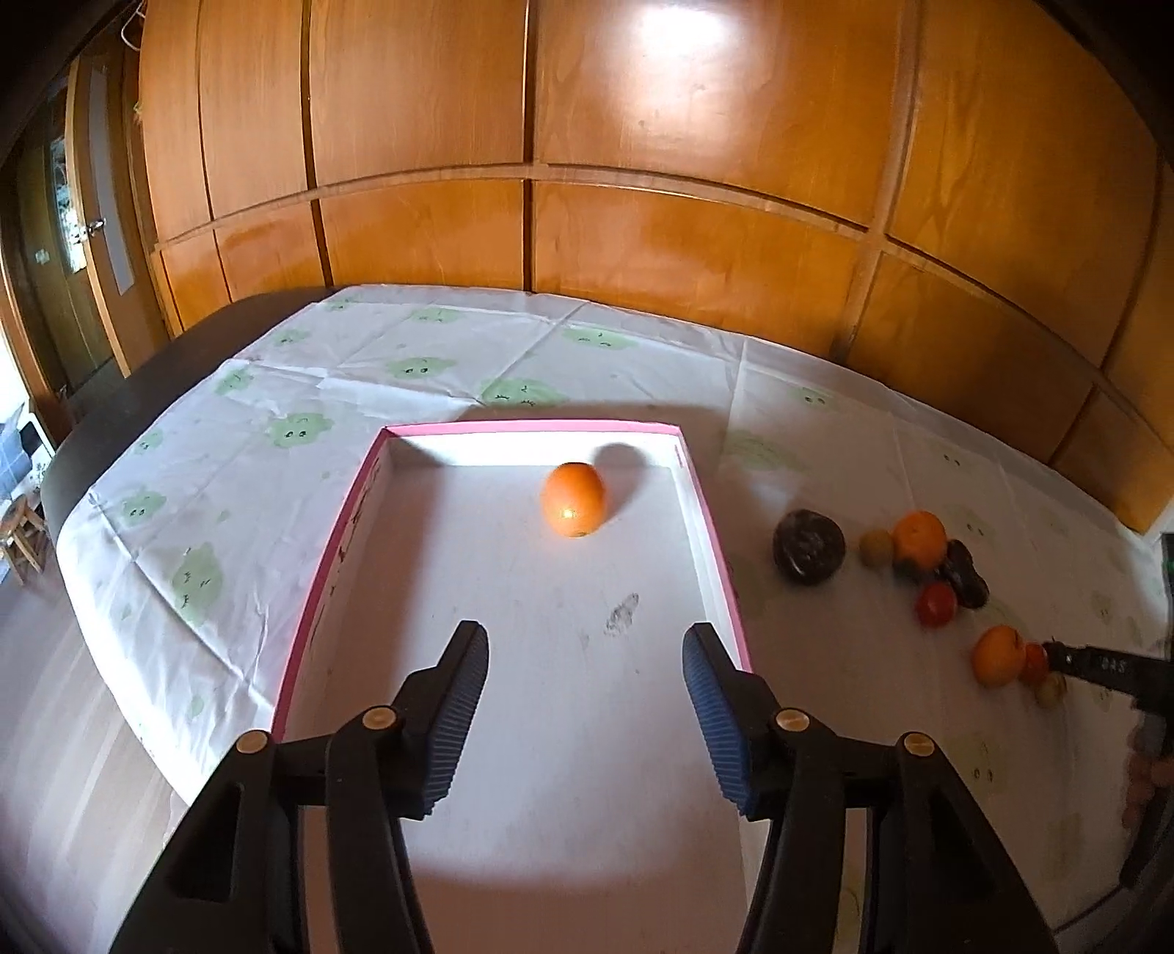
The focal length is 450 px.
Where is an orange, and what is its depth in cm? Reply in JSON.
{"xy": [572, 492], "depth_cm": 22.6}
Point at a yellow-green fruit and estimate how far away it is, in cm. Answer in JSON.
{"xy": [874, 544], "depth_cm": 23.2}
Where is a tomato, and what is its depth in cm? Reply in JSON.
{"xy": [935, 607], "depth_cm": 20.2}
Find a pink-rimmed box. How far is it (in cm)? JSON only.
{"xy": [585, 826], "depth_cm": 14.3}
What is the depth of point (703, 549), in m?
0.217
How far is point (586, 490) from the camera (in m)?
0.226
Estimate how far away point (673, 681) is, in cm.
18.7
